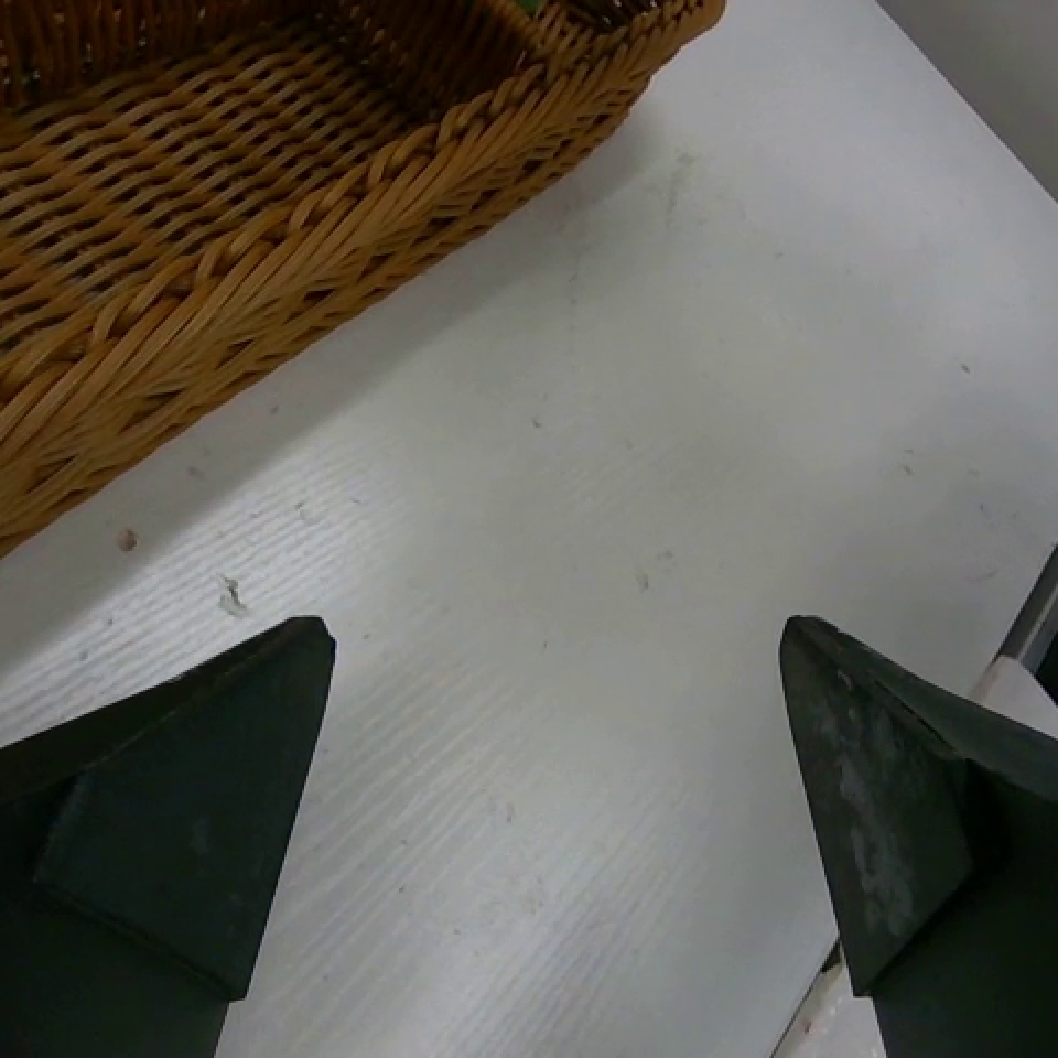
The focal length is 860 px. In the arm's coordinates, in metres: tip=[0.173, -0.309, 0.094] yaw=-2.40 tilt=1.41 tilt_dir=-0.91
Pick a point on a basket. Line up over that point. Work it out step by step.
Basket: at (150, 192)
Going straight down, the gripper lands at: (411, 755)
Offset right in the picture ≈ -0.093 m
Offset up in the picture ≈ 0.145 m
Picture right, in the arm's axes = (cos(yaw), sin(yaw)) = (cos(-2.40), sin(-2.40)) = (-0.737, -0.675)
Picture up, in the arm's axes = (-sin(yaw), cos(yaw)) = (0.675, -0.737)
Move = offset right * picture right + offset up * picture up = -0.093 * (-0.737, -0.675) + 0.145 * (0.675, -0.737) = (0.166, -0.044) m
Goal = tip + move = (0.173, -0.309) + (0.166, -0.044) = (0.339, -0.353) m
Distance to move = sqrt(0.166^2 + (-0.044)^2) = 0.172 m
Lined up already (within 0.02 m)? 0.172 >= 0.02, so no
